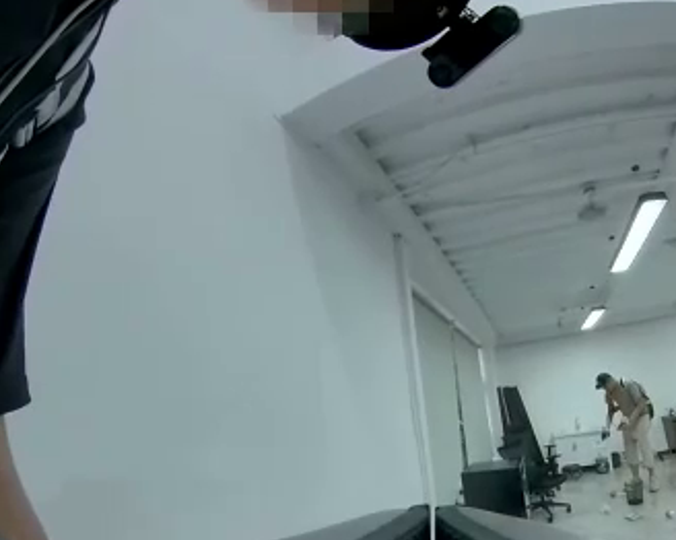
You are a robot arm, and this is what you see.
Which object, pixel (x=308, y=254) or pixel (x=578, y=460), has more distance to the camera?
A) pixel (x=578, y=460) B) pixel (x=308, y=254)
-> A
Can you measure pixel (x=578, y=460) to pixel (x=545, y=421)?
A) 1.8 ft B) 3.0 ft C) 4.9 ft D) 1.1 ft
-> B
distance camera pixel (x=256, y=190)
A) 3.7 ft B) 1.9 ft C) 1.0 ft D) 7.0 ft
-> A
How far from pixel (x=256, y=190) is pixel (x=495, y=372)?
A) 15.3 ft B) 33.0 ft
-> A
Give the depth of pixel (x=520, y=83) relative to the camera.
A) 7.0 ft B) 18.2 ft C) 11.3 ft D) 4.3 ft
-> D
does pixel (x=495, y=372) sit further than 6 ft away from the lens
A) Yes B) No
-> A
